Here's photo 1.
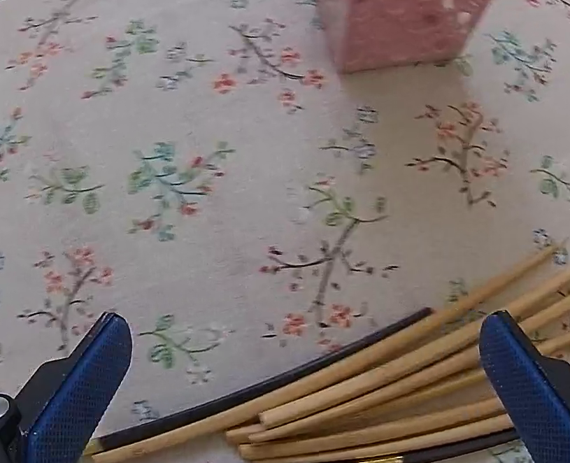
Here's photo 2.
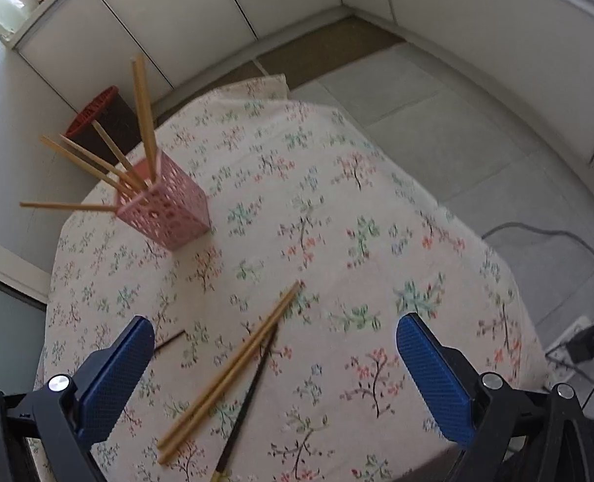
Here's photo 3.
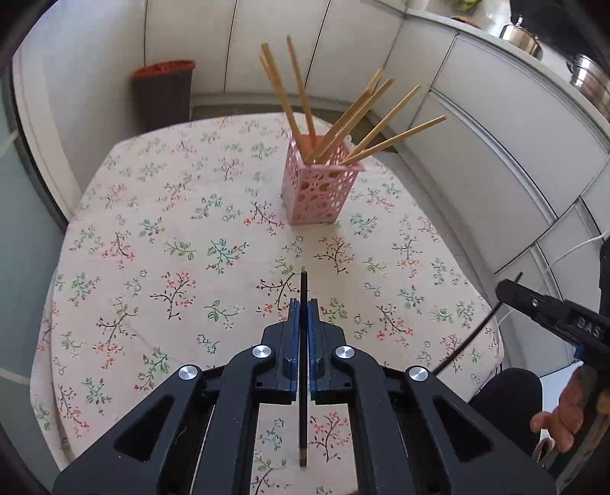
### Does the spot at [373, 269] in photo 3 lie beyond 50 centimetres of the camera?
No.

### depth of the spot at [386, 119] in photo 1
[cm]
20 centimetres.

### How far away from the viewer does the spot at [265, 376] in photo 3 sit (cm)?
7 centimetres.

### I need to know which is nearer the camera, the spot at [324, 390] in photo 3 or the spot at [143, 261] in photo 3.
The spot at [324, 390] in photo 3.

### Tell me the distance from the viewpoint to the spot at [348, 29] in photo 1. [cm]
17 centimetres.

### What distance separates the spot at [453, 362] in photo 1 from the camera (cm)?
17 centimetres.

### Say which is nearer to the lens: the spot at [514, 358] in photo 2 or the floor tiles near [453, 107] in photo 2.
The spot at [514, 358] in photo 2.

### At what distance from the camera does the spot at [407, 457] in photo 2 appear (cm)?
18 centimetres.

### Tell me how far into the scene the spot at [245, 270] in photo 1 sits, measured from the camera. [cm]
19 centimetres.

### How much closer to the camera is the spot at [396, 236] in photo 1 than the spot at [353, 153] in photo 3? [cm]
7 centimetres.

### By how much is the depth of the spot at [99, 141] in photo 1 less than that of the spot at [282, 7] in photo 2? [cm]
74 centimetres.

